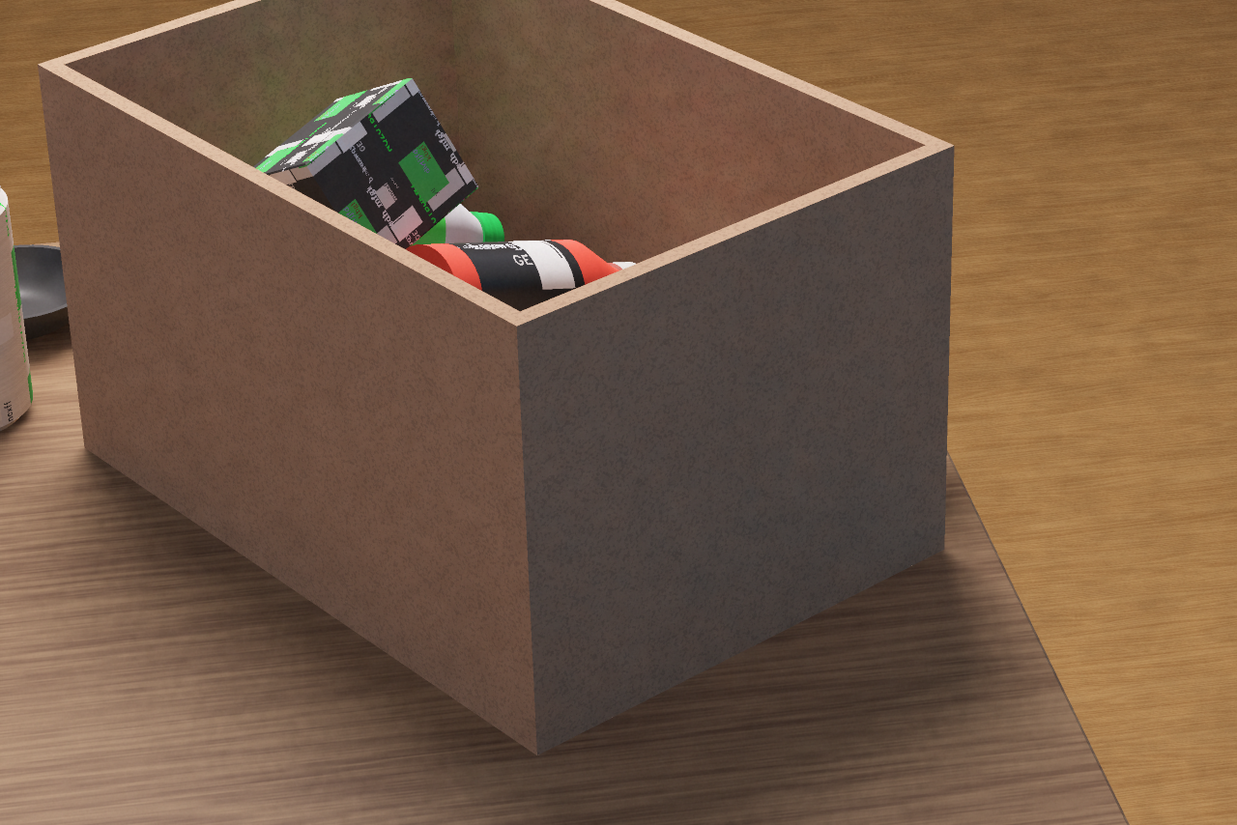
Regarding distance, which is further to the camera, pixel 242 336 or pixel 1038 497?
pixel 1038 497

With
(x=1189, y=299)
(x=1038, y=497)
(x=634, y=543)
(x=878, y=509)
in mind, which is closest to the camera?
(x=634, y=543)

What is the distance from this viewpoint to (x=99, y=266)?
168.1 centimetres

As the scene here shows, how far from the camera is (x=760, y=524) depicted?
1.553m

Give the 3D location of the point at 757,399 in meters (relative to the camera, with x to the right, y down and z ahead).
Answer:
(0.063, -0.006, 1.520)

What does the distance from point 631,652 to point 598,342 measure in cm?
16.6

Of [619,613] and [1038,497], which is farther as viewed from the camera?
[1038,497]

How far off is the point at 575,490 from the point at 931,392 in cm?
22.3

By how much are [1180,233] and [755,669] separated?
2.256 metres

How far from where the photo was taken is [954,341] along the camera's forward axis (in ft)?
11.547

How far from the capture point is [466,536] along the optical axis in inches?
58.75

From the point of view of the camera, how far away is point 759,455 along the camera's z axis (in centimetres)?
153.5

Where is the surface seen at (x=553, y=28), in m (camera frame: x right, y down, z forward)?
(-0.034, -0.201, 1.743)

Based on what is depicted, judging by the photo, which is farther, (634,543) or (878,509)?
(878,509)

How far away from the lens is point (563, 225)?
1.798 metres

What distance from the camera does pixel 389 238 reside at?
1.577 meters

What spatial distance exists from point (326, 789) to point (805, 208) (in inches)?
13.27

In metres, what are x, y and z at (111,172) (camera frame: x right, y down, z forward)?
(-0.248, -0.118, 1.636)

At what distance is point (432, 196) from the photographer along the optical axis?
159.4cm

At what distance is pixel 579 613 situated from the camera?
1493 millimetres

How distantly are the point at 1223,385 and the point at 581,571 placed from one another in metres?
2.041

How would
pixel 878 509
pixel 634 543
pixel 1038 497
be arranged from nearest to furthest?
pixel 634 543 → pixel 878 509 → pixel 1038 497

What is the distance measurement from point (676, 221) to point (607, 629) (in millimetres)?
288
